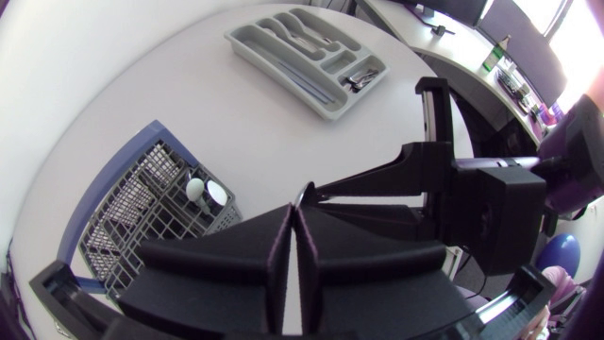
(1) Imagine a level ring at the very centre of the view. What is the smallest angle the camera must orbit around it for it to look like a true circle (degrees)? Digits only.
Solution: 25
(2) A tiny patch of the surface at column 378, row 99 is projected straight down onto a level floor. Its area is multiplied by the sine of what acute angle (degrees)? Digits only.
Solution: 90
